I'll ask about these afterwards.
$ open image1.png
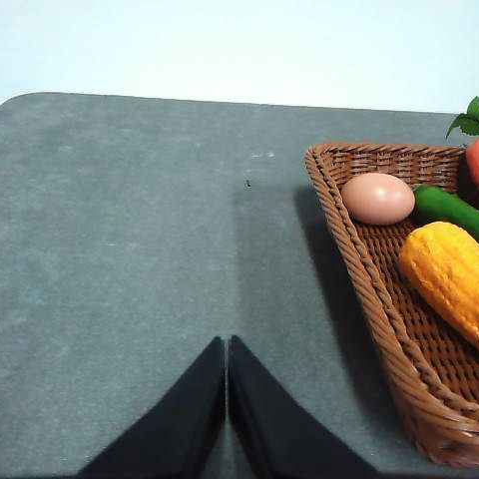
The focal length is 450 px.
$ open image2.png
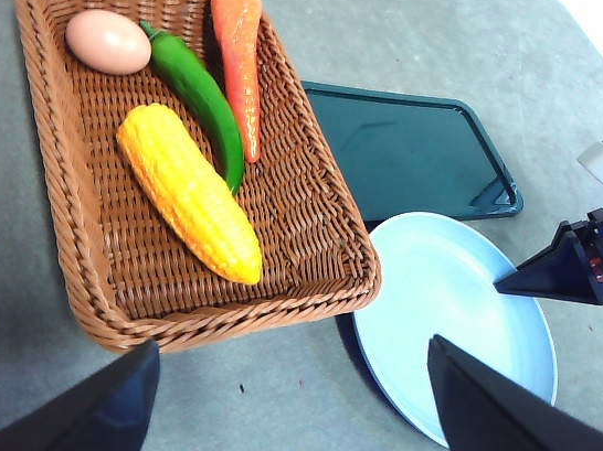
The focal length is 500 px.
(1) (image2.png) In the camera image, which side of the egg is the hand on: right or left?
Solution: right
